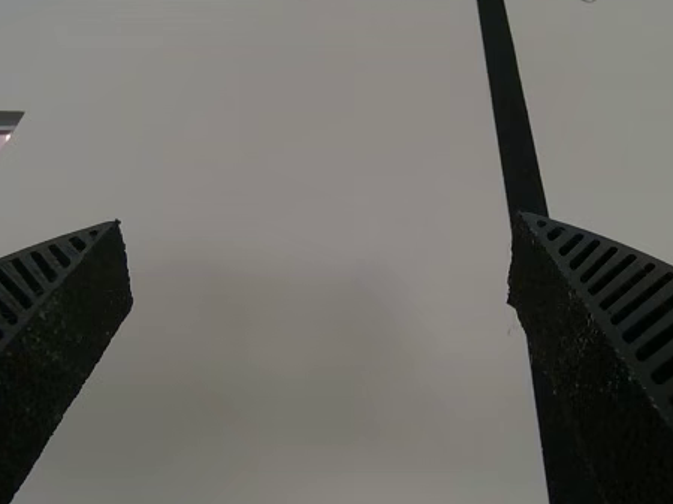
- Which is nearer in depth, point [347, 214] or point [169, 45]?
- Closer: point [347, 214]
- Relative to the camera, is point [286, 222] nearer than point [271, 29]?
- yes
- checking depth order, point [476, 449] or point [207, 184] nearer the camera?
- Point [476, 449] is the nearer one.
